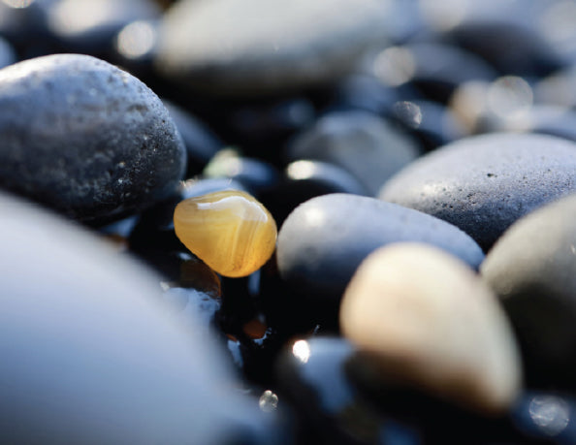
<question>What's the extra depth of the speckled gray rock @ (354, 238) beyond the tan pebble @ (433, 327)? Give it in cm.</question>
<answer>I'd say 2.0 centimeters.</answer>
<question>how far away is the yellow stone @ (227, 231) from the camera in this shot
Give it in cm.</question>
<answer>Somewhere near 14.0 centimeters.</answer>
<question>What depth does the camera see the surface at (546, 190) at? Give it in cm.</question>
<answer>Roughly 15.1 centimeters from the viewpoint.</answer>
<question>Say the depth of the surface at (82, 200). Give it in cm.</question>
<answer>I'd estimate 13.3 centimeters.</answer>
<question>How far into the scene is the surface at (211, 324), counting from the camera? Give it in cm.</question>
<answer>Depth: 13.6 centimeters.</answer>
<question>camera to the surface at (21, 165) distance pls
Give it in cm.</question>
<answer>Its depth is about 12.6 centimeters.</answer>
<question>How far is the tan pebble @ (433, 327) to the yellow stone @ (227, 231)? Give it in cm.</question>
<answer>Best guess: 4.5 centimeters.</answer>
